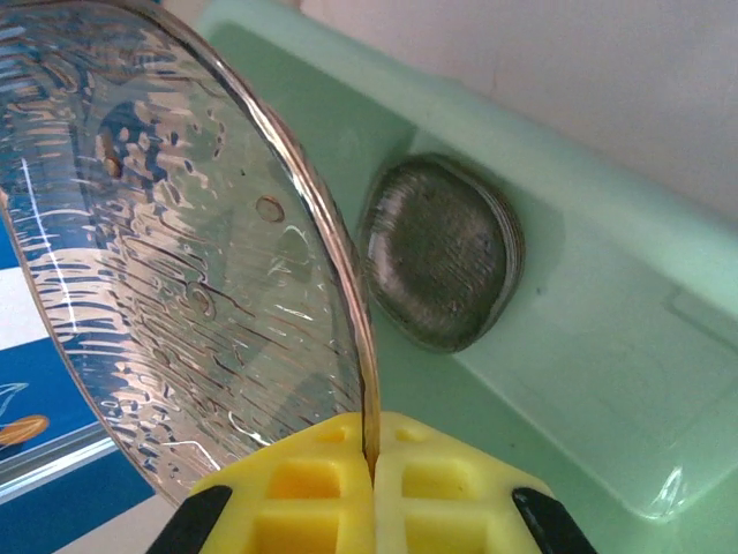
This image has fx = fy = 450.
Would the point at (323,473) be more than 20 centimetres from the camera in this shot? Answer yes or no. no
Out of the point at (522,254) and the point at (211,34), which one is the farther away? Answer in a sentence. That would be the point at (522,254).
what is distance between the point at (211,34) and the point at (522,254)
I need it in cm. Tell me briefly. Straight line: 22.8 centimetres.
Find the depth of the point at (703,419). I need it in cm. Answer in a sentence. I'd say 27.9 centimetres.
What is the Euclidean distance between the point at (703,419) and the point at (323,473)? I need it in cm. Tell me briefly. Just about 30.4 centimetres.
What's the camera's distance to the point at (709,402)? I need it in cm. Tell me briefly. Maybe 27.4 centimetres.
